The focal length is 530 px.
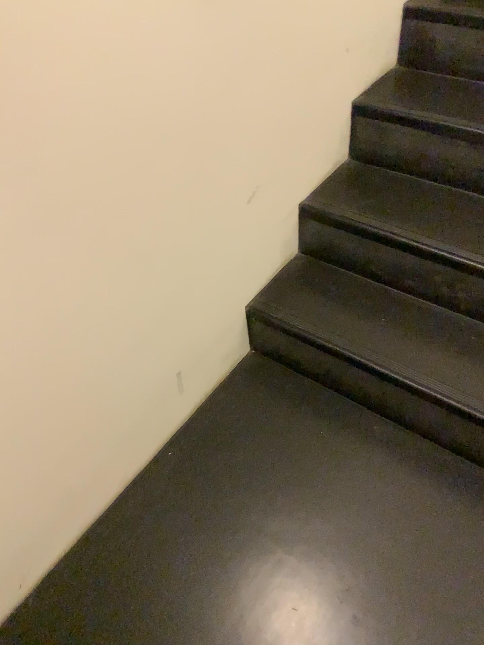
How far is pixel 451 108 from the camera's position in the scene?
145cm

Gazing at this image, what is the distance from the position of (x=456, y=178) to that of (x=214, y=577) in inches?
45.4

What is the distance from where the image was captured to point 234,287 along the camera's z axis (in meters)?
1.37

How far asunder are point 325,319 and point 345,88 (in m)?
0.62

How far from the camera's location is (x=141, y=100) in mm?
862

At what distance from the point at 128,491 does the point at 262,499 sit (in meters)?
0.32

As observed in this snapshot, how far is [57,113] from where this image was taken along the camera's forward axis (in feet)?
2.46

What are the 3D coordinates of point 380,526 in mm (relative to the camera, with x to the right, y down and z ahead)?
(308, 466, 1177)

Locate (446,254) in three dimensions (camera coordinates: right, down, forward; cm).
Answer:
(49, -15, 128)

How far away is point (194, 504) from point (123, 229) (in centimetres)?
68

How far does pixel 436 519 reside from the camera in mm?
1178

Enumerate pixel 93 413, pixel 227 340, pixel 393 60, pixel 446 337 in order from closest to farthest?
1. pixel 93 413
2. pixel 446 337
3. pixel 227 340
4. pixel 393 60

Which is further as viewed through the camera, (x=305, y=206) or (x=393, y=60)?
(x=393, y=60)

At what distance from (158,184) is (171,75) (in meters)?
0.18

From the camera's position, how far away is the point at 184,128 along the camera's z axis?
971 mm

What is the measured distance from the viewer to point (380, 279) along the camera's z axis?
145 cm

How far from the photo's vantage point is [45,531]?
1.11 meters

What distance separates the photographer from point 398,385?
1.26m

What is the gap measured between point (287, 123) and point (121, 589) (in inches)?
43.4

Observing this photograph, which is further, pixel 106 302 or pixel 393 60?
pixel 393 60

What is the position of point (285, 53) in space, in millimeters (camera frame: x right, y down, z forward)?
(93, -556, 1128)

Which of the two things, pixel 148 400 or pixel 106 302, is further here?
pixel 148 400

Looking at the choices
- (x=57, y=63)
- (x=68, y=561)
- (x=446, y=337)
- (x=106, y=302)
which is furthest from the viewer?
(x=446, y=337)
